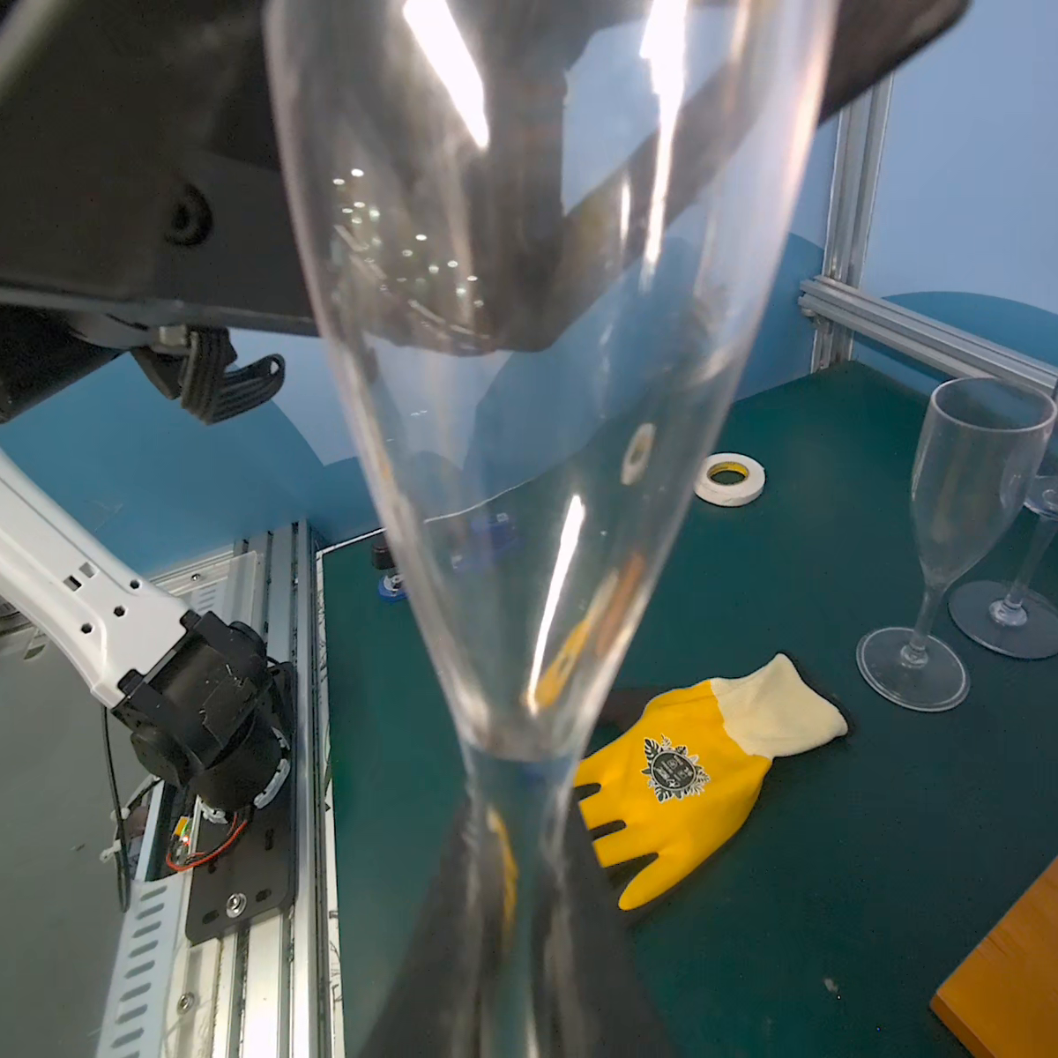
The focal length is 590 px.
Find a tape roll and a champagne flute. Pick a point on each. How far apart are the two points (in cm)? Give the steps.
Tape roll: at (733, 494), depth ≈ 62.1 cm
Champagne flute: at (986, 431), depth ≈ 30.5 cm
Gap in the image plane ≈ 3.0 cm
Depth gap = 62.1 - 30.5 = 31.6 cm
Total distance = sqrt(gap in the image plane^2 + depth gap^2) = sqrt(3.0^2 + 31.6^2) = 31.7 cm
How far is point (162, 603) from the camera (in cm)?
37.3
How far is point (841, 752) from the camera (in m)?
0.405
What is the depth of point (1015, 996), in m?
0.288
